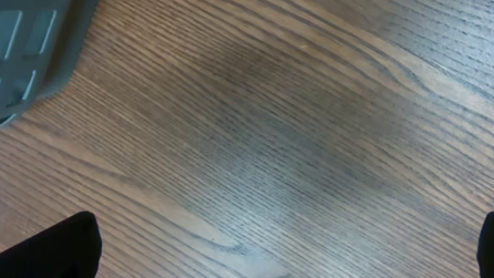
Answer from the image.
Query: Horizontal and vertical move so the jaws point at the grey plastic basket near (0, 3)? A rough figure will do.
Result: 5 inches left; 2 inches up
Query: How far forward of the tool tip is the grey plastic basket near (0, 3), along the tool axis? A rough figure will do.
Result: About 4 inches
